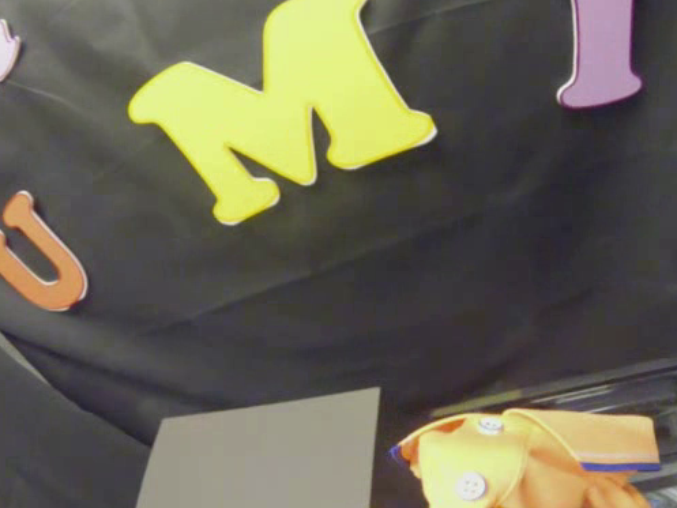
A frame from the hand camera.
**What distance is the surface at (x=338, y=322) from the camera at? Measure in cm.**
roughly 85.4 cm

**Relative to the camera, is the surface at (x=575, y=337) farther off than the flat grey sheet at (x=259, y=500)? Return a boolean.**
true

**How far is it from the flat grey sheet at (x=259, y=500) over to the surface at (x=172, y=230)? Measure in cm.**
roughly 52.1 cm

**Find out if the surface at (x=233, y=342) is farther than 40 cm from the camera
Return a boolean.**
true

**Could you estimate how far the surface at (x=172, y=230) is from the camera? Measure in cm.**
roughly 72.1 cm

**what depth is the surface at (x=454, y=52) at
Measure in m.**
roughly 0.473 m

